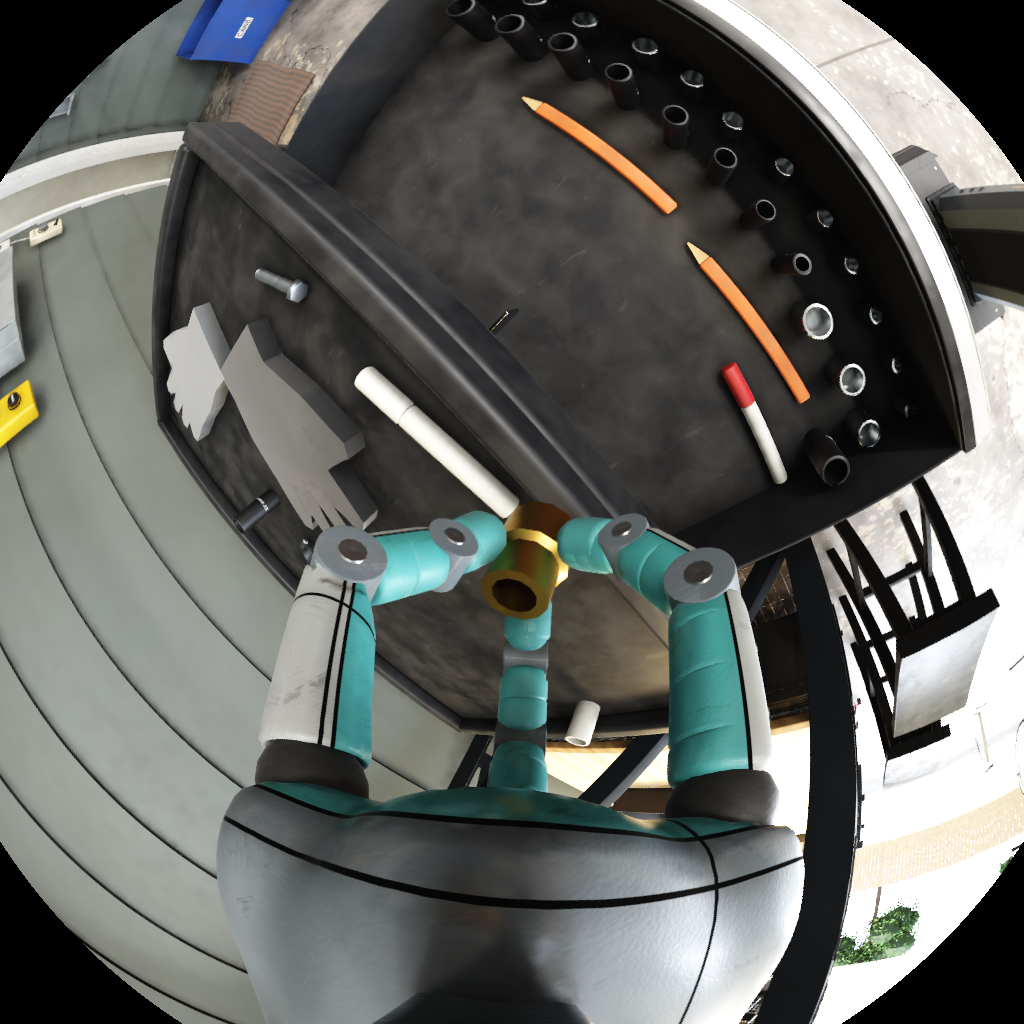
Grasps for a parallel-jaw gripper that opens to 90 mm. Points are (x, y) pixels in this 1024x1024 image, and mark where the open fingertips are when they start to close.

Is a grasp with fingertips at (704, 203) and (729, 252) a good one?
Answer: No

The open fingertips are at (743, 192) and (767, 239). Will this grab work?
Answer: Yes

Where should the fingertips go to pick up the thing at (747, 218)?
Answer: [[739, 196], [771, 236]]

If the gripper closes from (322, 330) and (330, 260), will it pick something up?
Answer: No

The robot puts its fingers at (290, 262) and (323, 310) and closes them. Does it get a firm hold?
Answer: No

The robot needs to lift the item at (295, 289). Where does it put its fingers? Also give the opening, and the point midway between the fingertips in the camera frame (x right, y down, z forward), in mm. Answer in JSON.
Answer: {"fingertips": [[303, 270], [303, 310]], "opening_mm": 30, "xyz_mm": [-143, -152, 191]}

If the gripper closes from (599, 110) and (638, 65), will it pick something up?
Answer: Yes

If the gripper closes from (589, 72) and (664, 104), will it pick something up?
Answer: Yes

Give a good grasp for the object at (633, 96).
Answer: [[597, 93], [650, 87]]

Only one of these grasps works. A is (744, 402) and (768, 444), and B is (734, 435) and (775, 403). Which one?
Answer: B

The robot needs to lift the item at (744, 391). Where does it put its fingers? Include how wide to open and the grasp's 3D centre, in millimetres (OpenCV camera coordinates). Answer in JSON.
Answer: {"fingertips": [[740, 431], [772, 415]], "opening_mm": 37, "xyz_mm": [230, -83, 286]}

